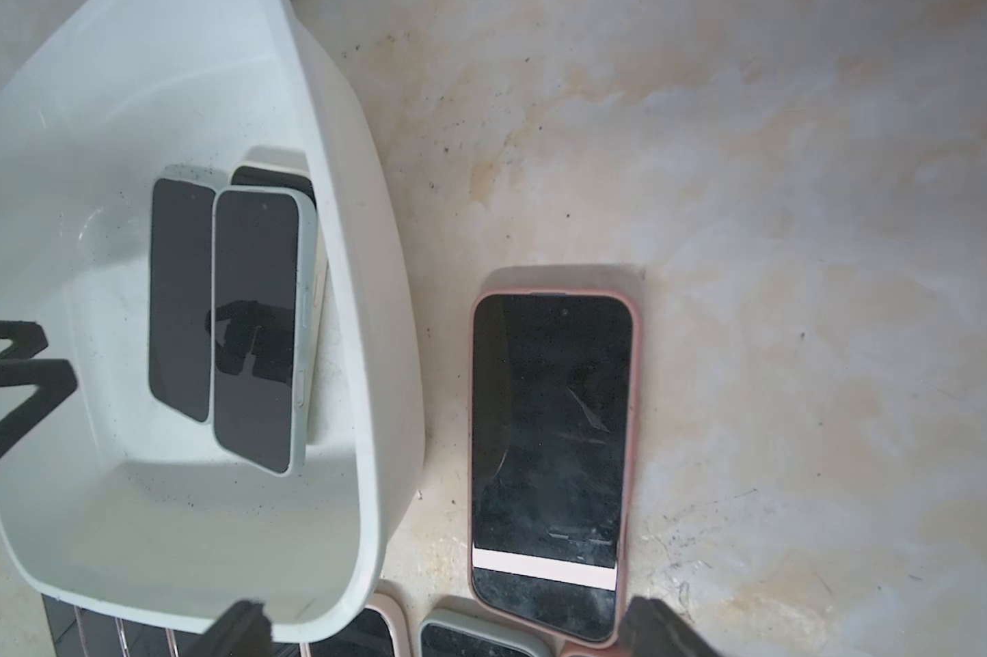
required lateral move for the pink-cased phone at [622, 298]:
right
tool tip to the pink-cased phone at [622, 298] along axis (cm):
10.9
